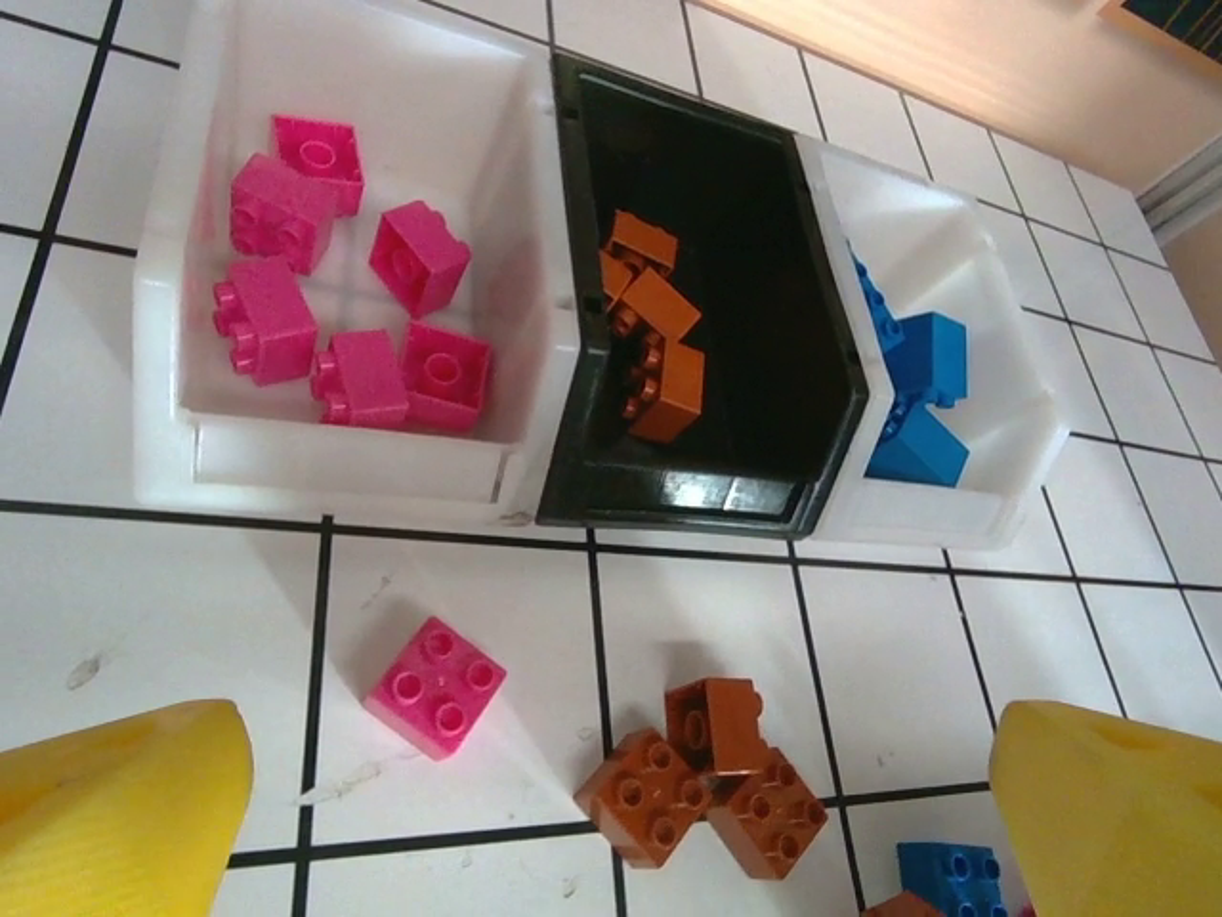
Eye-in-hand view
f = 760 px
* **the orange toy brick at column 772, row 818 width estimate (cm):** 3.4
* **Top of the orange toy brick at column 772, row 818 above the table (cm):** 2.5
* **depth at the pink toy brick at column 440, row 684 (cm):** 23.3
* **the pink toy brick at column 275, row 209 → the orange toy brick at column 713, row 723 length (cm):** 23.7
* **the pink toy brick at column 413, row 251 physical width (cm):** 3.9
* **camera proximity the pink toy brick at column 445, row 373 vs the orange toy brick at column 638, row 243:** pink toy brick
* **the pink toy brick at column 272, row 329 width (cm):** 2.6
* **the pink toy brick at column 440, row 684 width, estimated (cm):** 3.1
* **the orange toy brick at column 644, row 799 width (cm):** 3.3
